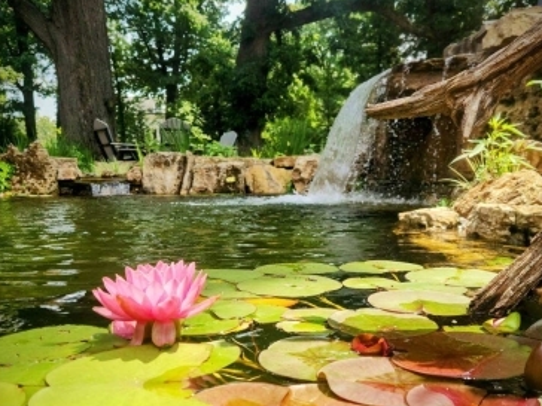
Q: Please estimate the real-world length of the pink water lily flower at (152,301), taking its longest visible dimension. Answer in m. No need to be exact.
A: Roughly 0.15 meters at its longest.
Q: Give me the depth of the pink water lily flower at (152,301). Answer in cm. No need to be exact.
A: About 68 centimeters from the camera.
